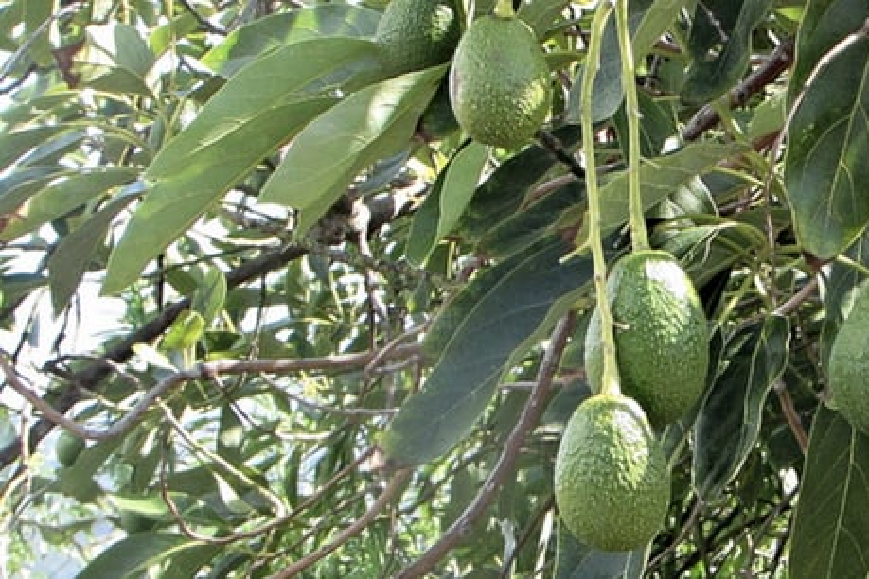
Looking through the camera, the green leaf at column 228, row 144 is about 1.388 m away.
